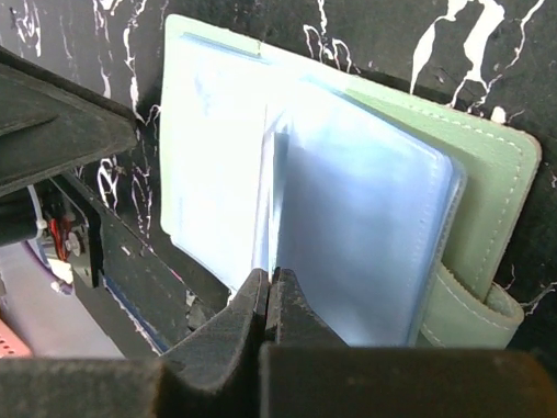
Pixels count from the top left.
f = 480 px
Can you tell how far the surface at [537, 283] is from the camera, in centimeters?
Its depth is about 11.8 cm.
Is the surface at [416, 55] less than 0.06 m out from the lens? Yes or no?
no
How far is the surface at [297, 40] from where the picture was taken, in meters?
It's roughly 0.158 m from the lens.
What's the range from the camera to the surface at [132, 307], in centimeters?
That's 33.7 cm.
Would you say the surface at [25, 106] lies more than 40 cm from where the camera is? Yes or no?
no
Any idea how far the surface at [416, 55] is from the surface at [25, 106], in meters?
Somewhere around 0.165 m.
